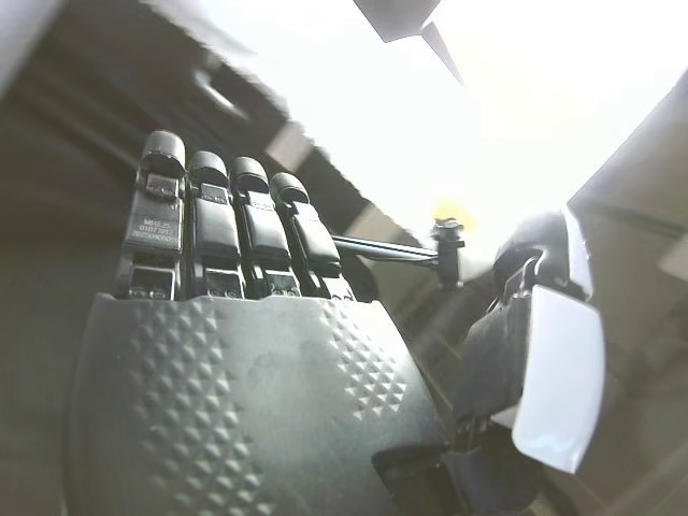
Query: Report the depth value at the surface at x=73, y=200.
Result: Roughly 18.9in.
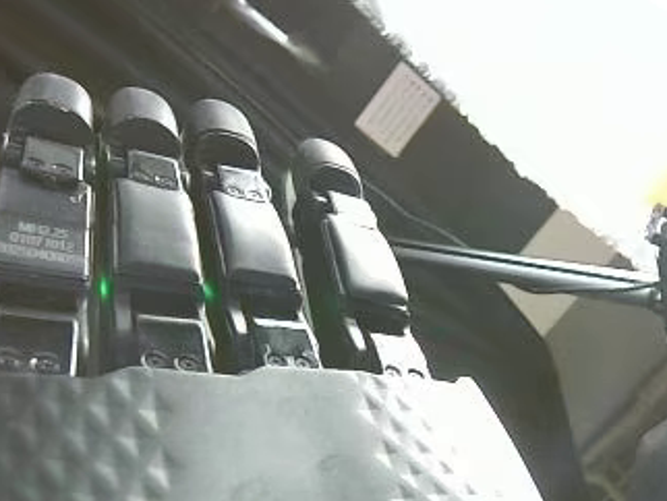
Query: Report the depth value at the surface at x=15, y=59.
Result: Roughly 25.9in.
